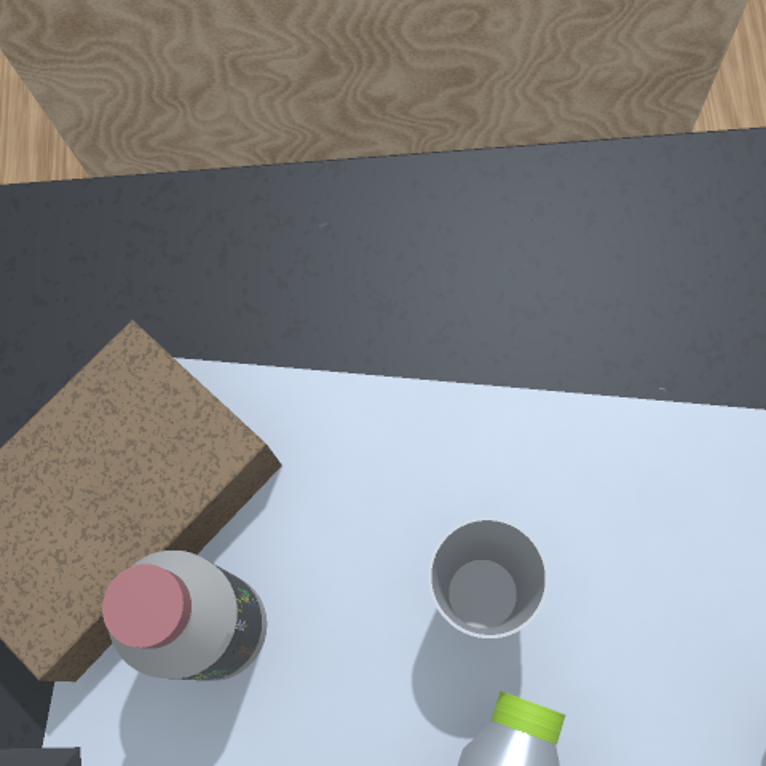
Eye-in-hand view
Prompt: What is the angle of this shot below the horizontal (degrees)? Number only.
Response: 73

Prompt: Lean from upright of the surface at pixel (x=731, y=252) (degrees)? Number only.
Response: 90

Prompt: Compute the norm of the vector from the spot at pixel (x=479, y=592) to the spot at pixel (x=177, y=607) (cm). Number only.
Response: 16.5

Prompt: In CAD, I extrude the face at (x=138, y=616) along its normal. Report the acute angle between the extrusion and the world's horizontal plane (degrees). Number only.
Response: 90

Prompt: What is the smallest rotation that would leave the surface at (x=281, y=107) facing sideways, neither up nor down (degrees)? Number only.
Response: 0

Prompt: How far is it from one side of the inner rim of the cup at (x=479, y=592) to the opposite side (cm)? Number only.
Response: 4.6

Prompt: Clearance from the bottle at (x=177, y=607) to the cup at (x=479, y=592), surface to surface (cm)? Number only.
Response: 7.9

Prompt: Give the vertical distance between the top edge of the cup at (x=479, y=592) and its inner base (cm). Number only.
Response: 7.4

